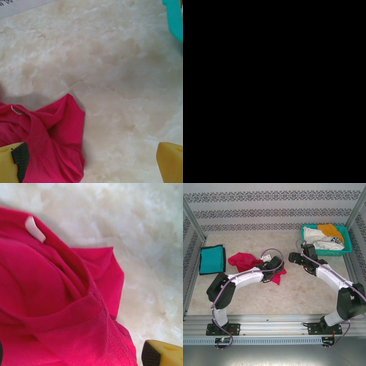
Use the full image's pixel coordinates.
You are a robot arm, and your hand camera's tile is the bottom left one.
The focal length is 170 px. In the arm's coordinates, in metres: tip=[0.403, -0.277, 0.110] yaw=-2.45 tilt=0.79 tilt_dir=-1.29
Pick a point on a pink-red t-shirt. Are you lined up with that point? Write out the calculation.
Pink-red t-shirt: pixel (23, 288)
Where the gripper would land if it went straight down: (51, 341)
Offset right in the image ≈ -0.025 m
Offset up in the image ≈ 0.042 m
Image right, in the arm's axes = (cos(yaw), sin(yaw)) = (cos(-2.45), sin(-2.45)) = (-0.770, -0.638)
Image up, in the arm's axes = (-sin(yaw), cos(yaw)) = (0.638, -0.770)
Move = offset right · image right + offset up · image up = -0.025 · (-0.770, -0.638) + 0.042 · (0.638, -0.770) = (0.046, -0.016) m
New position = tip + move = (0.403, -0.277) + (0.046, -0.016) = (0.449, -0.293) m
Distance to move = √(0.046² + (-0.016)²) = 0.049 m
Lined up (within 0.02 m)? 0.049 ≥ 0.02, so no
